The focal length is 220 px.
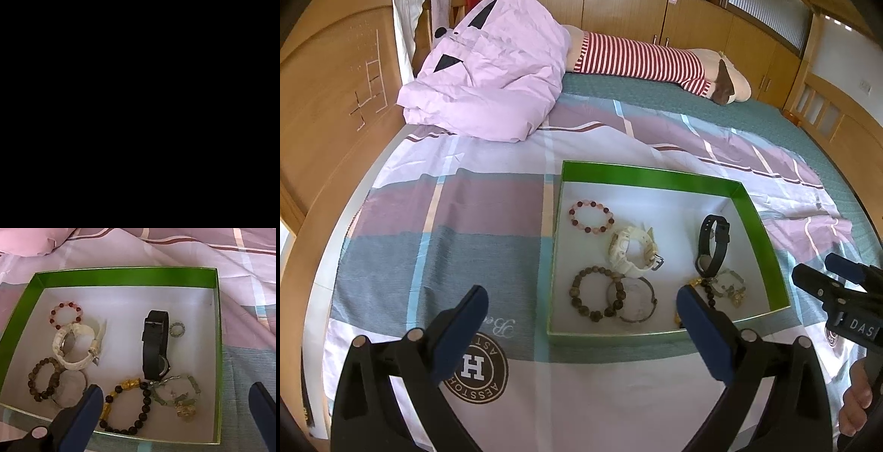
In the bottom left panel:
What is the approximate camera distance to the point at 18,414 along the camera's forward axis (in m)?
0.276

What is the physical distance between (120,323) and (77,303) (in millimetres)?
87

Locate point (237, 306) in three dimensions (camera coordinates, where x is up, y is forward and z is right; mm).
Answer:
(45, 270, 131)

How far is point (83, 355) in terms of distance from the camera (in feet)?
0.999

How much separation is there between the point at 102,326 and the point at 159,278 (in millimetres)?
105

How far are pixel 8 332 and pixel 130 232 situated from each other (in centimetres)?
32.8

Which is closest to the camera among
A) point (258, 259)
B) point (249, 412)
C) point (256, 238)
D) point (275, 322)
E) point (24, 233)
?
point (249, 412)

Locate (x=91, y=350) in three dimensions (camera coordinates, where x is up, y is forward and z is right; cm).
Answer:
(-1.4, 28.4, -6.1)

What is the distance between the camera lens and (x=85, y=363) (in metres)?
0.285

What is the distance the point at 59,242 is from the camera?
18.42 inches

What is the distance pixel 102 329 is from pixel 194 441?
7.55 inches

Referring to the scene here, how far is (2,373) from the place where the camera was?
0.262 m

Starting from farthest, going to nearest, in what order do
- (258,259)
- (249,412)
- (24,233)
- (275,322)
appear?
(24,233) > (258,259) > (275,322) > (249,412)

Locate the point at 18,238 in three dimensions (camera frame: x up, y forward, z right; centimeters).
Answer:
(22.5, 42.5, -29.0)

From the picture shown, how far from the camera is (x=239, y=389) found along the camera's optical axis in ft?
0.786

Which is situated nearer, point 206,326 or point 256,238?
point 206,326

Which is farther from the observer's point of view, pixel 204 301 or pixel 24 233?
pixel 24 233

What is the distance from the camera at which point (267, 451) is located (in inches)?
7.63

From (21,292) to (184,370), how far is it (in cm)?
36.6

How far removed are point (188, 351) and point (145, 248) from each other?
0.210 meters

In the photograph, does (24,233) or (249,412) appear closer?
(249,412)

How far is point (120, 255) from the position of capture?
1.343 ft

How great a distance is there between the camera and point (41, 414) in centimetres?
27.0
